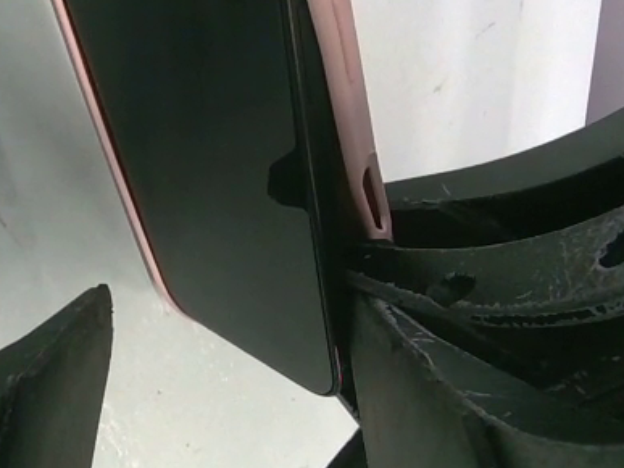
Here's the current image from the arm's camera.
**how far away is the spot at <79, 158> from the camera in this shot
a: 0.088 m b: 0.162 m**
b

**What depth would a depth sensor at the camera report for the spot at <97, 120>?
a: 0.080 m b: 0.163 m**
b

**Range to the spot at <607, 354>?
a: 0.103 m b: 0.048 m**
a

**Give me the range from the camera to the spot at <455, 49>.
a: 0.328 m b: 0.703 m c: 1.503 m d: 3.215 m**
a

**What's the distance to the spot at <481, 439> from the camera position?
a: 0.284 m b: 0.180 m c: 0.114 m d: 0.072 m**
d

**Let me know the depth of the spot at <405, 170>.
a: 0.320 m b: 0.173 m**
a

